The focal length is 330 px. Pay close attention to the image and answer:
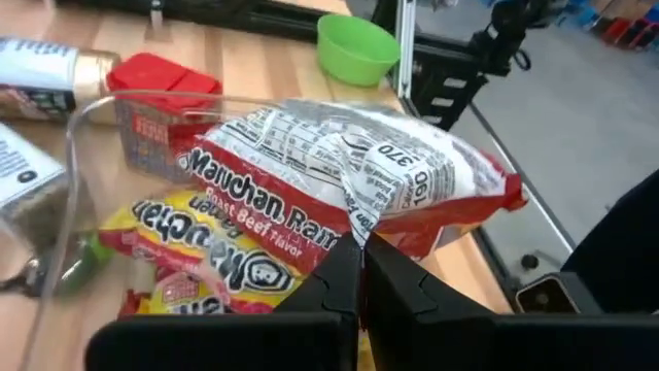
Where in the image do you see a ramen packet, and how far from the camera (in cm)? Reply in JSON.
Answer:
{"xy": [350, 186], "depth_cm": 11.2}

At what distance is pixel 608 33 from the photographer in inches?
157.42

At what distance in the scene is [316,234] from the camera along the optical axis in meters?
0.120

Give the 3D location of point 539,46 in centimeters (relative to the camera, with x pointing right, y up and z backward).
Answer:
(219.6, 150.0, -348.8)

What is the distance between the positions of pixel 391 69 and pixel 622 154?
2.867m

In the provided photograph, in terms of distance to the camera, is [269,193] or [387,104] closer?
[269,193]

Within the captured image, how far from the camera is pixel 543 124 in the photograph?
237.7cm

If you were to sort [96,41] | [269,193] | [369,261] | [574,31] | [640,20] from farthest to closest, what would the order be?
[574,31]
[640,20]
[96,41]
[269,193]
[369,261]

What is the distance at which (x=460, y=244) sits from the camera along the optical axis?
322 mm

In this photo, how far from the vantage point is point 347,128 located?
13.2cm

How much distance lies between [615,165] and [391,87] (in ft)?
8.638

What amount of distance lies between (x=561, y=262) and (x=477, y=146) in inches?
29.66

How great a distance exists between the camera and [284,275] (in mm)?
134

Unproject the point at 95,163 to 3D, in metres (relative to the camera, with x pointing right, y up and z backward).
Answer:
(-0.187, 0.020, -0.260)

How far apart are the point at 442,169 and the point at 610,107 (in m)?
3.832

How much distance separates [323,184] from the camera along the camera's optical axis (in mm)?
119

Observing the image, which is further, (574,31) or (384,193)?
(574,31)

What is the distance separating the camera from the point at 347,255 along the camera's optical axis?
0.085m
